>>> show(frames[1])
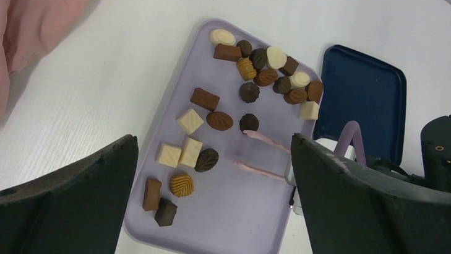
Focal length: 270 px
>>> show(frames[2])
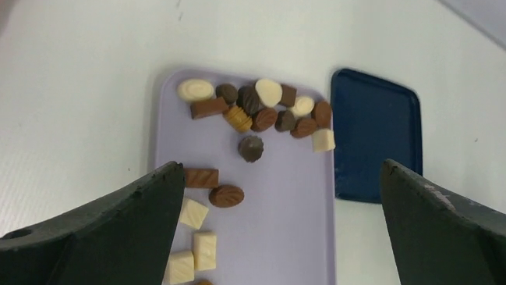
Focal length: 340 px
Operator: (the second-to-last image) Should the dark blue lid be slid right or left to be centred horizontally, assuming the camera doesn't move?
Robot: left
